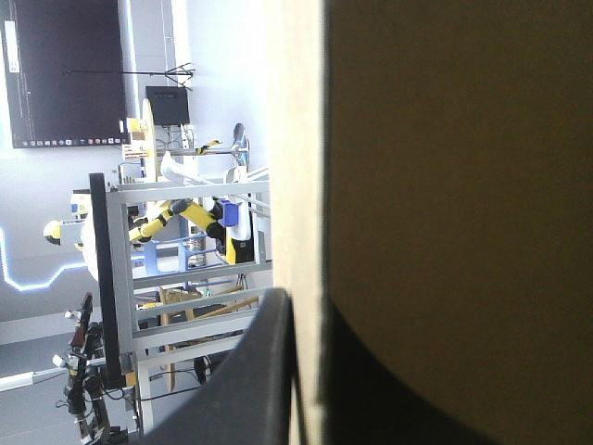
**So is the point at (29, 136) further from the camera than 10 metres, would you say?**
nope

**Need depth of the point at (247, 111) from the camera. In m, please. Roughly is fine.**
3.38

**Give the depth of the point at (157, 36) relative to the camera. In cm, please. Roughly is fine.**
545

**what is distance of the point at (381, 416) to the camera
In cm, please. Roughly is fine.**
6

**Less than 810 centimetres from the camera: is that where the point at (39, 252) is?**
yep

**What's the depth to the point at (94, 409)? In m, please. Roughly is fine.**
2.02

